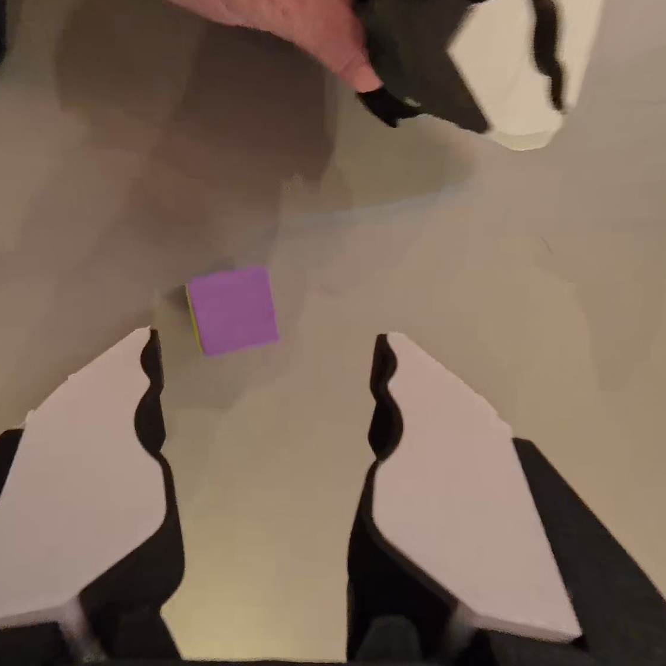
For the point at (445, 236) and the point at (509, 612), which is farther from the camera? point at (445, 236)
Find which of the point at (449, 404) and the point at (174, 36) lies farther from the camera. point at (174, 36)
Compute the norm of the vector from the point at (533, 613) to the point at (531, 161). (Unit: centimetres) 24.0
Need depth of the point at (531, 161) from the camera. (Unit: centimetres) 26.0
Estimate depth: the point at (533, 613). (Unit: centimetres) 6.3
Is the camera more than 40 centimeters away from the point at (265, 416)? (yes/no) No
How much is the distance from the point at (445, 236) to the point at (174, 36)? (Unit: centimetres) 15.1
